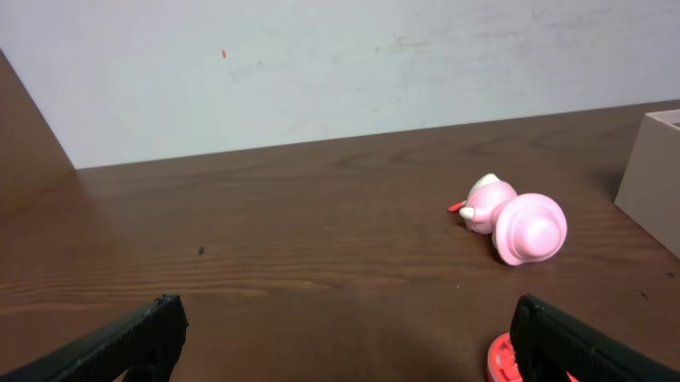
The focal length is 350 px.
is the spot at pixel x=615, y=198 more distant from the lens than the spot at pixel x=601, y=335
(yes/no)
yes
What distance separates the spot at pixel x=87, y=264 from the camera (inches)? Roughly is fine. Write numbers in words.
sixteen inches
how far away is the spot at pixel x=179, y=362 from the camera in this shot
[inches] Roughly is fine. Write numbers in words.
eleven inches
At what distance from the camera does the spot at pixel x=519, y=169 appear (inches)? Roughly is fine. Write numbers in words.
eighteen inches
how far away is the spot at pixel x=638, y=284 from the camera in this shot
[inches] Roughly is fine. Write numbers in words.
eleven inches
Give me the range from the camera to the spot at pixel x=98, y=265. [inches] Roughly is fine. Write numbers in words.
sixteen inches
